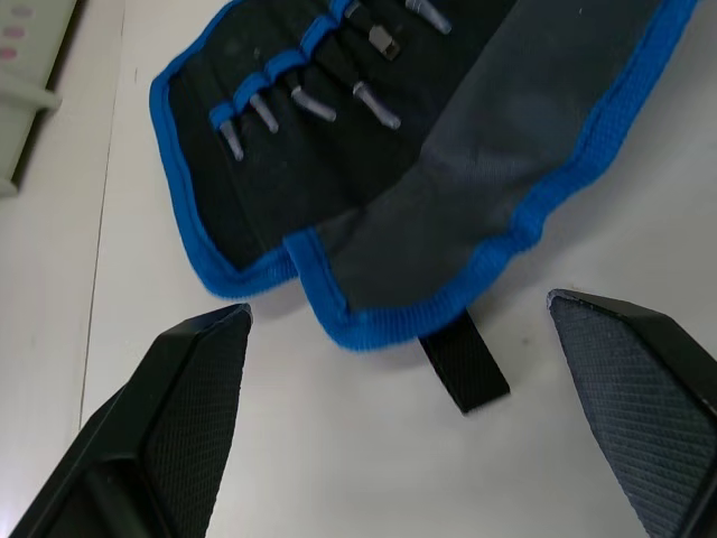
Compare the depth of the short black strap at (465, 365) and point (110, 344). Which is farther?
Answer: point (110, 344)
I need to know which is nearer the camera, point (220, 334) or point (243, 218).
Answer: point (220, 334)
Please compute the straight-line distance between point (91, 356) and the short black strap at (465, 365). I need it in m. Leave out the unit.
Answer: 0.206
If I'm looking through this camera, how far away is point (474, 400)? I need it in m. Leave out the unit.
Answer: 0.115
